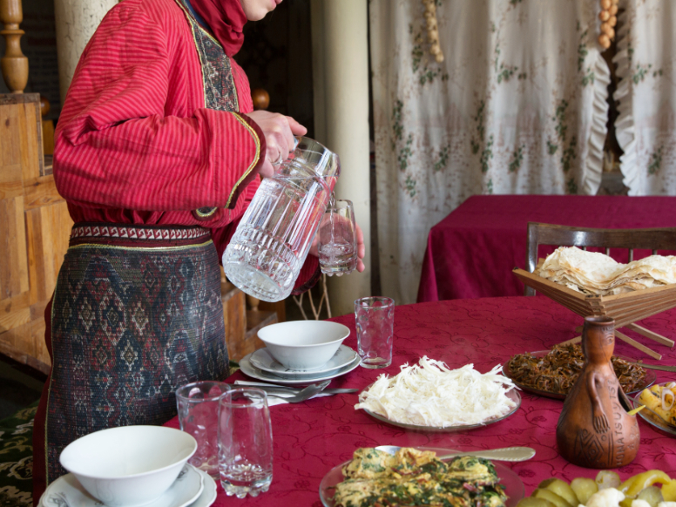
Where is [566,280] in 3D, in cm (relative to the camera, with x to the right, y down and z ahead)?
(48, 6, 168)

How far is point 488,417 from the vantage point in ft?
3.84

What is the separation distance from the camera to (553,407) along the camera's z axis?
125 cm

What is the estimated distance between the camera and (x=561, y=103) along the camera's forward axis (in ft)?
13.5

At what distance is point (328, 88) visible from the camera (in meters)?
4.20

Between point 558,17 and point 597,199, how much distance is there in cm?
106

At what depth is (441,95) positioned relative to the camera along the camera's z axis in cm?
443

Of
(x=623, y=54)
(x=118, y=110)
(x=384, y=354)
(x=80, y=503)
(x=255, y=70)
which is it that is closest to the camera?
(x=80, y=503)

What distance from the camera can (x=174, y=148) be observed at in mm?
1169

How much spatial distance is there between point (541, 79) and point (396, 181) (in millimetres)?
996

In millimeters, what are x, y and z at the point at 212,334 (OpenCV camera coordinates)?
(-226, 145, 1453)

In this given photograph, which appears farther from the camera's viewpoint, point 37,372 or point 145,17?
point 37,372

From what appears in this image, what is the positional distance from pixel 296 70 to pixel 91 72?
582 cm

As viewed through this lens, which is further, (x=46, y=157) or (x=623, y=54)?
(x=623, y=54)

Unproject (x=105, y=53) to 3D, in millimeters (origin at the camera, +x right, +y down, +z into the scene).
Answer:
(-372, -321, 1269)

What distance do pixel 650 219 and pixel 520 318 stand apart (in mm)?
1523

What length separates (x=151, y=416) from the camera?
4.45 feet

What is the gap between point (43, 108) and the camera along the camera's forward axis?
10.2ft

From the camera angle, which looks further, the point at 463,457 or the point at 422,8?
the point at 422,8

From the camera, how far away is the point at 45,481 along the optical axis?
1450 mm

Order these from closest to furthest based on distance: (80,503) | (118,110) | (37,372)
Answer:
(80,503) < (118,110) < (37,372)

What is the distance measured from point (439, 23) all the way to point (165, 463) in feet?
12.4

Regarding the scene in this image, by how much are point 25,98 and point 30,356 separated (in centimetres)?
90
